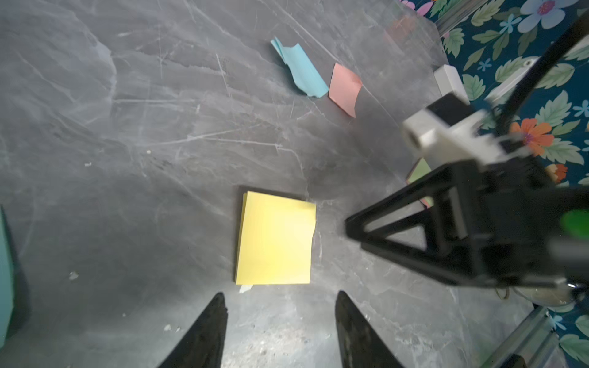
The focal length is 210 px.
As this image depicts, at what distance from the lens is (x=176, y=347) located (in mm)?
59

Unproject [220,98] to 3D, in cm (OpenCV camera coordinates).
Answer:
(-6.8, -8.6, 21.7)

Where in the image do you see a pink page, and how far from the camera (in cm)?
(346, 87), 31.9 cm

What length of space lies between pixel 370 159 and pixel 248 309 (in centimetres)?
24.7

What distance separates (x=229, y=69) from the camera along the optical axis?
0.230 meters

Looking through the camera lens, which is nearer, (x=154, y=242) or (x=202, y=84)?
(x=154, y=242)

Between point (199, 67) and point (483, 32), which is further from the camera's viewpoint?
point (483, 32)

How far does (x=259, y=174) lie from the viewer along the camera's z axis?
21.6 cm

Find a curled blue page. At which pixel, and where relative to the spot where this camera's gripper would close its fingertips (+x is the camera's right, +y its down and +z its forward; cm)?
[301,71], offset (2.2, -19.5, 18.4)

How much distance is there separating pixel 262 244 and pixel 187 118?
0.132 meters

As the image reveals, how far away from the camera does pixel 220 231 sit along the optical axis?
18.4cm

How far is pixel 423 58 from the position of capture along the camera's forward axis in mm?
499

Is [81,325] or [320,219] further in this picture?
[320,219]

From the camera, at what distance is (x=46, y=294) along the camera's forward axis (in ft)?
0.418

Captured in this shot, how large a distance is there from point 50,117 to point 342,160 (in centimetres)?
28.1

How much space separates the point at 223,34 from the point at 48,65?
15.7 centimetres

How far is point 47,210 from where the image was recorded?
137 mm

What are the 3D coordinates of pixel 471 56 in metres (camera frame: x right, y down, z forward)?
(0.522, -0.338, 0.574)

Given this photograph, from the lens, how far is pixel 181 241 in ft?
0.552
